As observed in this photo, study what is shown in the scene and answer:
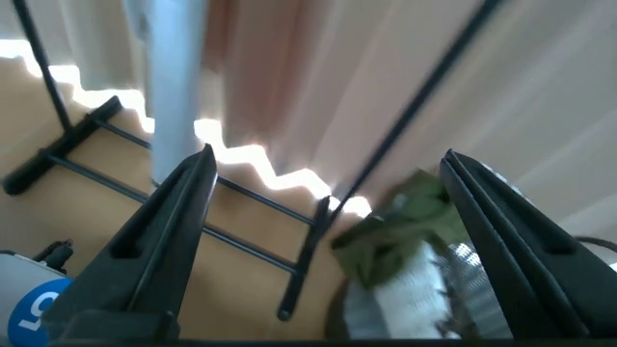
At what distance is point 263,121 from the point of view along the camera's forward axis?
33.15 inches

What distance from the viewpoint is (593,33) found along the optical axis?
50.8 centimetres

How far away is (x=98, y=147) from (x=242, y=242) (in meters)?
0.459

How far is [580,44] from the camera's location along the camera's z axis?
0.523 metres

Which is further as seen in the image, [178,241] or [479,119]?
[479,119]

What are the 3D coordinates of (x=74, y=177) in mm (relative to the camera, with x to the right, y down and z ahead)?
(-585, 10, 772)

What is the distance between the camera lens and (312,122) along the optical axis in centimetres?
77.6

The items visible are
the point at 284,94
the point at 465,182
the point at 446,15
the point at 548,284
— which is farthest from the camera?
the point at 284,94

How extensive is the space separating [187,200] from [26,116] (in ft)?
3.147

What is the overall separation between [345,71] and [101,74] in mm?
661

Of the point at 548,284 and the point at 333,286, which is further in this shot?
the point at 333,286

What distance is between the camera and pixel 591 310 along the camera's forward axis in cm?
7.6

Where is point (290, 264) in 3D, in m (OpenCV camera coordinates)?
(-0.042, 0.233, 0.799)

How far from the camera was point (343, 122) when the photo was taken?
75.5cm

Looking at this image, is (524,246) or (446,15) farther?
(446,15)

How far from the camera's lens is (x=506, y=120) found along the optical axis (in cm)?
66.4

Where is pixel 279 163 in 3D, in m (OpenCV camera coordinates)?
(-0.081, -0.031, 0.901)

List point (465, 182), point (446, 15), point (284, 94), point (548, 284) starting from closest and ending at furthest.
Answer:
1. point (548, 284)
2. point (465, 182)
3. point (446, 15)
4. point (284, 94)

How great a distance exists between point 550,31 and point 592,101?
0.194 meters

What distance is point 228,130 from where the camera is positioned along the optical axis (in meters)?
0.885

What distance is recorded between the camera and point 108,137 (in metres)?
0.841

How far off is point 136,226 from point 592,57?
740 mm

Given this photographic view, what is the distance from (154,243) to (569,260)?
0.126m
